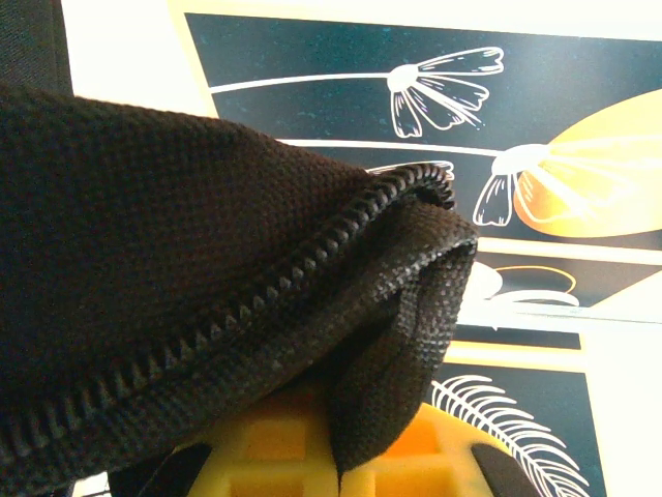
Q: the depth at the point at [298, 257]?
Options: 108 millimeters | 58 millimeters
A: 58 millimeters
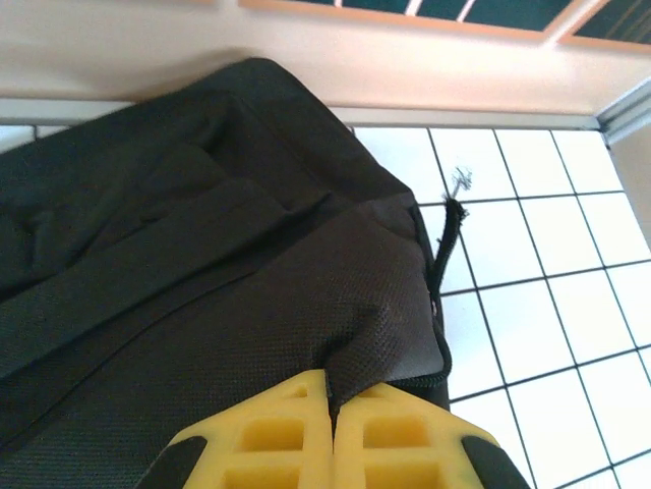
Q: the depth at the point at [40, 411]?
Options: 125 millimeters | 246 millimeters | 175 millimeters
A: 246 millimeters
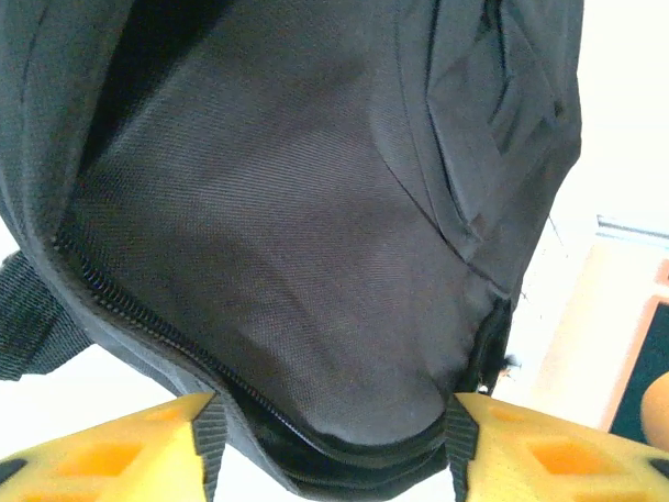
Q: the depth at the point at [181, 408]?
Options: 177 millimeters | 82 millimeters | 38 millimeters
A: 82 millimeters
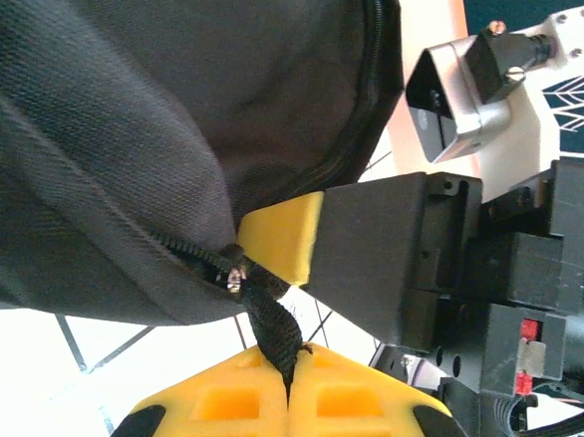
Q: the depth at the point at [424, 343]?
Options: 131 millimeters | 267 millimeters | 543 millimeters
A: 131 millimeters
